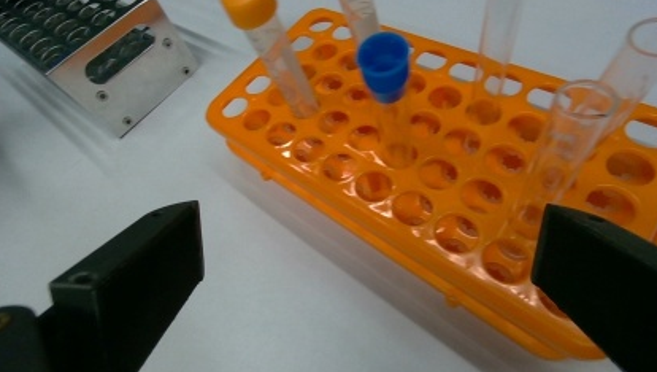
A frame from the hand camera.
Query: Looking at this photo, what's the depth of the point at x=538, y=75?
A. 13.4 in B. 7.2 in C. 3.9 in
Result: B
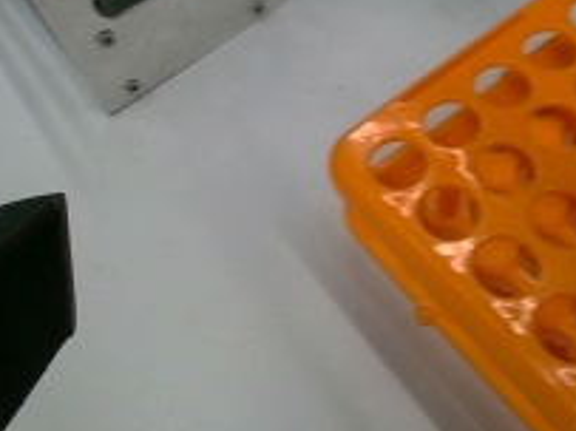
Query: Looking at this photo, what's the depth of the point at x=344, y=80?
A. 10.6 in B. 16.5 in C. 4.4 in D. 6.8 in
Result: A
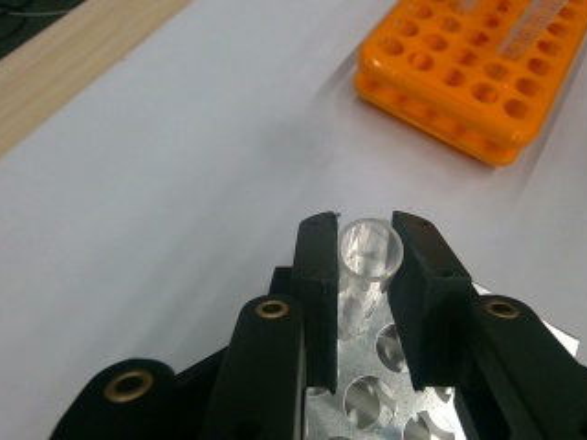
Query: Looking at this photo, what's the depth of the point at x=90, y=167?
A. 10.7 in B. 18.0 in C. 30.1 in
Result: A
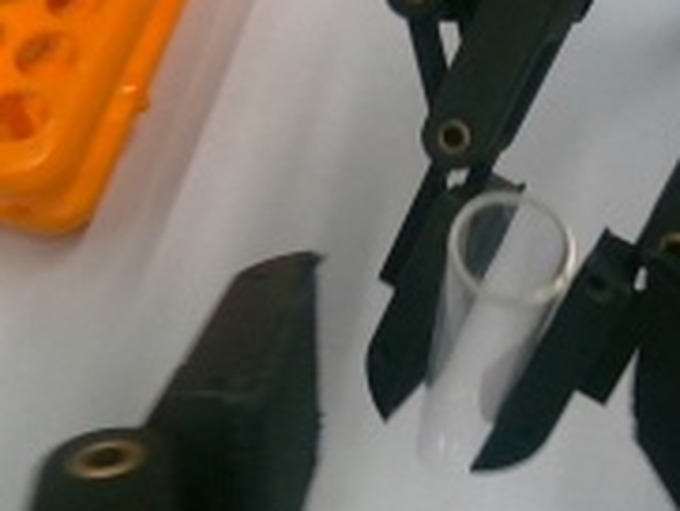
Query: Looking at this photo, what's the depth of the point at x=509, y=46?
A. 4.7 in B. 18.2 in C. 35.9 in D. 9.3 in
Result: A
